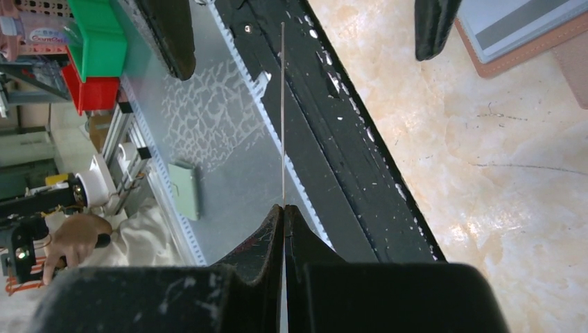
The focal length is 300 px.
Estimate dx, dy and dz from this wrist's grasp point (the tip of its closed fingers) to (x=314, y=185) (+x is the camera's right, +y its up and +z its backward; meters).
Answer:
(0.029, 0.000, -0.216)

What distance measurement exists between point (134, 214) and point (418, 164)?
0.909m

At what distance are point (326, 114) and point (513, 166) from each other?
179 mm

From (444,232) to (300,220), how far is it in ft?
0.703

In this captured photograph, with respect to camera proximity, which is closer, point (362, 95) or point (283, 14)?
point (362, 95)

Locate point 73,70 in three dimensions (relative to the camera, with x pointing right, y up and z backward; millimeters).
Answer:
(-536, 238, -717)

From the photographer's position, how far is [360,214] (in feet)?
1.091

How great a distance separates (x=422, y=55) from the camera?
93mm

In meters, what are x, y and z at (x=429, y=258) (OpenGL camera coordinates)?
(0.132, -0.087, -0.290)

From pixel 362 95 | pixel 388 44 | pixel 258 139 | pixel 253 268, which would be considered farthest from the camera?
pixel 258 139

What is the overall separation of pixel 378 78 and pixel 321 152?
0.103 m

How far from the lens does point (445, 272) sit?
3.3cm

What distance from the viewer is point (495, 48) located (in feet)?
0.695

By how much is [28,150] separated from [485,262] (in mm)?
6302

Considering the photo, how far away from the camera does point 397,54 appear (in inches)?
10.56

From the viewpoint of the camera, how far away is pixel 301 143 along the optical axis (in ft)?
1.187

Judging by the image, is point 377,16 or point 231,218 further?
point 231,218

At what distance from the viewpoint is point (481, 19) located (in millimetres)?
213

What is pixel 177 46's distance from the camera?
0.097 meters

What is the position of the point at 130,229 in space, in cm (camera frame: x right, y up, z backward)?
(-49.3, -18.5, -89.8)

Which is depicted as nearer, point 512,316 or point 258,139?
point 512,316

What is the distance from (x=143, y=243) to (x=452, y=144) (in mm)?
891

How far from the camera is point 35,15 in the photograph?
0.584 meters

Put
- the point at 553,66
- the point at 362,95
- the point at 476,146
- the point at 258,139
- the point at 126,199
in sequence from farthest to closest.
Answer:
the point at 126,199, the point at 258,139, the point at 362,95, the point at 476,146, the point at 553,66

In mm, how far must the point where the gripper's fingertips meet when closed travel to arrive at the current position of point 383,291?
118

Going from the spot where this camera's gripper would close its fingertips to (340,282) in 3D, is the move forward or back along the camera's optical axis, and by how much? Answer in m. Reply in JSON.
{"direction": "back", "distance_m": 0.117}

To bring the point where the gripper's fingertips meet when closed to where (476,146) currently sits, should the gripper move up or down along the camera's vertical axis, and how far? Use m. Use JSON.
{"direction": "up", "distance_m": 0.038}
